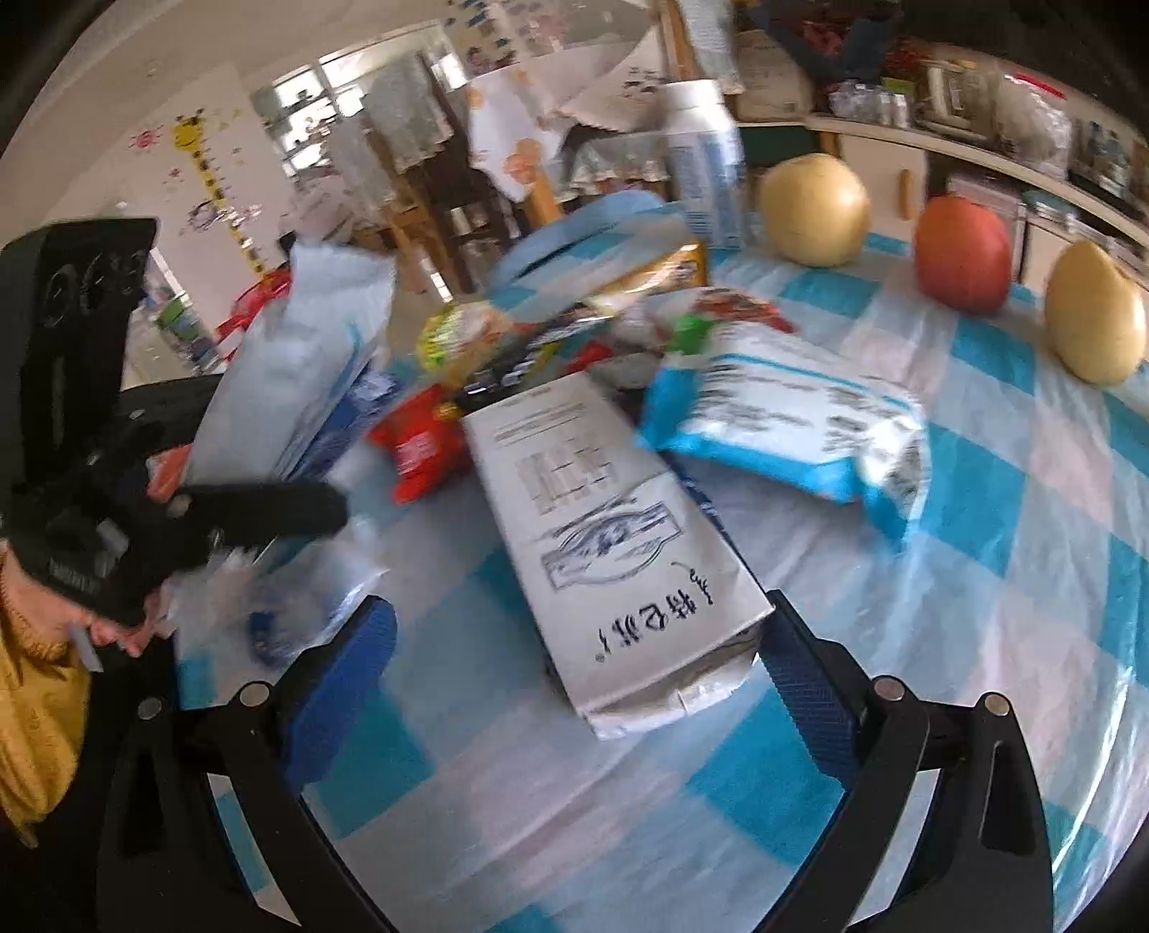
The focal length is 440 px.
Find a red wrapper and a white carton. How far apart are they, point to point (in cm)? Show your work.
Red wrapper: pixel (416, 446), depth ~ 19.7 cm
White carton: pixel (611, 531), depth ~ 11.9 cm
Gap in the image plane ~ 8.9 cm
Depth gap = 19.7 - 11.9 = 7.8 cm
Total distance = sqrt(gap in the image plane**2 + depth gap**2) = sqrt(8.9**2 + 7.8**2) = 11.8 cm
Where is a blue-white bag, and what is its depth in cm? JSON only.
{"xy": [790, 430], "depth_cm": 11.1}
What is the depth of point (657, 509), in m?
0.12
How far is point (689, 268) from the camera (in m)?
0.20
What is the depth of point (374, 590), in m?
0.18
